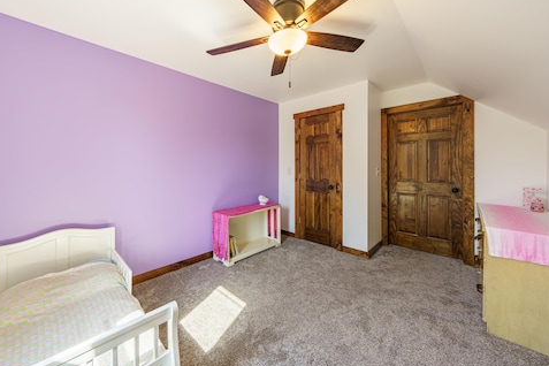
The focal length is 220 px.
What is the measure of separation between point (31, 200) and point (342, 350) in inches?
100

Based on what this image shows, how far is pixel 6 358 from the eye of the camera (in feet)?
2.92

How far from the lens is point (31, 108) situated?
1.49 metres

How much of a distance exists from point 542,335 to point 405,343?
849mm

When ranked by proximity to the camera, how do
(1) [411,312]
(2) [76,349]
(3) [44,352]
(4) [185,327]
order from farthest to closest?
(1) [411,312] → (4) [185,327] → (3) [44,352] → (2) [76,349]

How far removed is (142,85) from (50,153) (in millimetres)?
1047

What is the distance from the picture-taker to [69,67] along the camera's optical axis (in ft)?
5.42

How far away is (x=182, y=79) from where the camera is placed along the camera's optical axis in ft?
8.07

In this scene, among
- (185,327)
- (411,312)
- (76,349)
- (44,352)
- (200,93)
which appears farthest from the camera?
(200,93)

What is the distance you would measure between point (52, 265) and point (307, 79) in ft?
10.6

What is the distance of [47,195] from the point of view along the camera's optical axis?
1.62m

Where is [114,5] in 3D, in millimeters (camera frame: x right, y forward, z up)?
(-1149, 1349, 1265)

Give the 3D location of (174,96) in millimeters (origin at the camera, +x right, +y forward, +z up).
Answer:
(-1205, 2403, 1029)

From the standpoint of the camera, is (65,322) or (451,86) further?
(451,86)

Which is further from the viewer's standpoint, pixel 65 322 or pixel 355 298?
pixel 355 298

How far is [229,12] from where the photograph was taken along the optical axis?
1.49 meters

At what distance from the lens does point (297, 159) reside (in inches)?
148

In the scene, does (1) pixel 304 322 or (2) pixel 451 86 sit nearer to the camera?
(1) pixel 304 322

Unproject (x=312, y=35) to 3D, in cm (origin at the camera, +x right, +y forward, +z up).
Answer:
(24, 153, 105)

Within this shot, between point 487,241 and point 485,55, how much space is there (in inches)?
53.7

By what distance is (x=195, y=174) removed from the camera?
2700 mm

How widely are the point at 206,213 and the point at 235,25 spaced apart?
213cm

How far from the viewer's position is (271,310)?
79.7 inches
